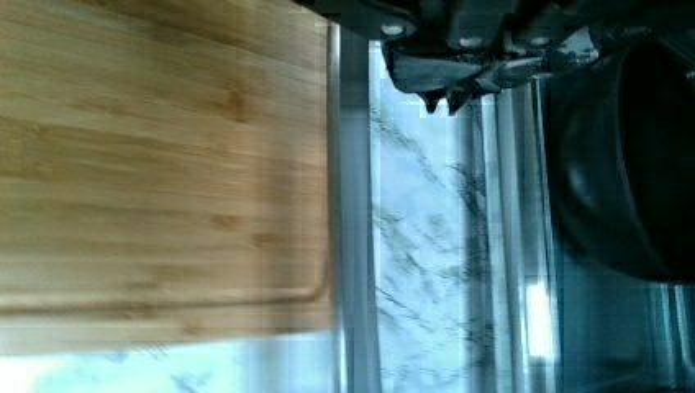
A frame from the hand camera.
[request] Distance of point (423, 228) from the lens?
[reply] Approximately 32.6 cm.
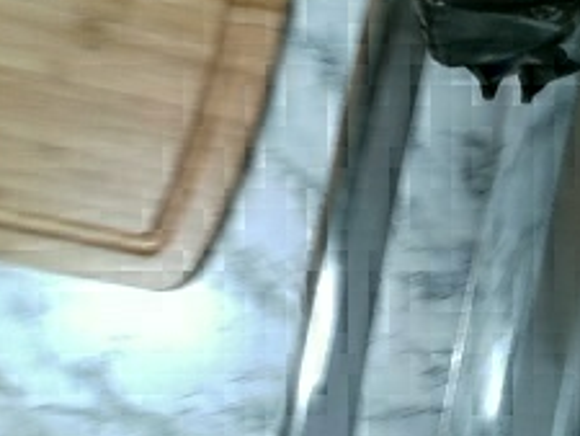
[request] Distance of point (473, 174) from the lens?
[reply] Approximately 37.2 cm.
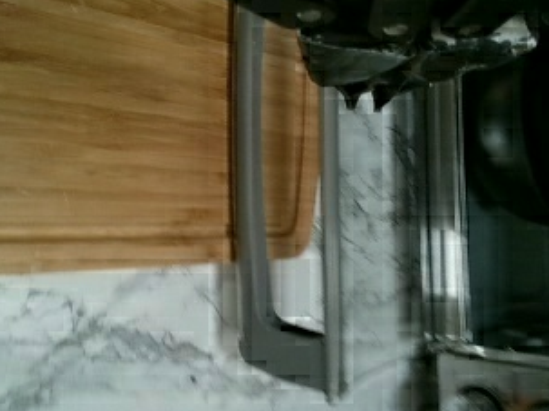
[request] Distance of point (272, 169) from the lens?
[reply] Approximately 35.8 cm.
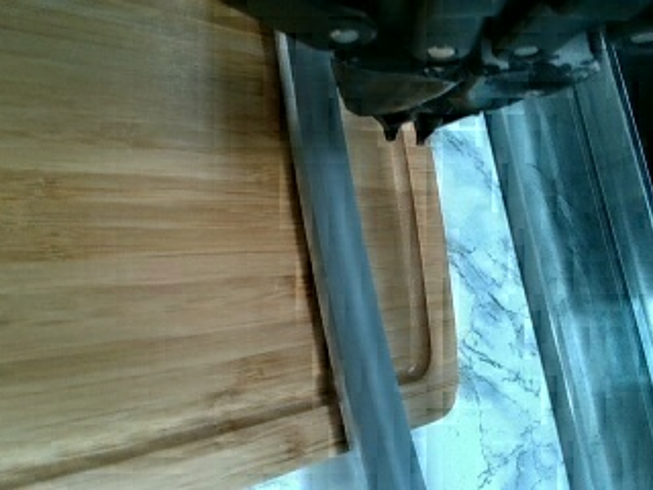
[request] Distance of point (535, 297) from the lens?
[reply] Approximately 31.4 cm.
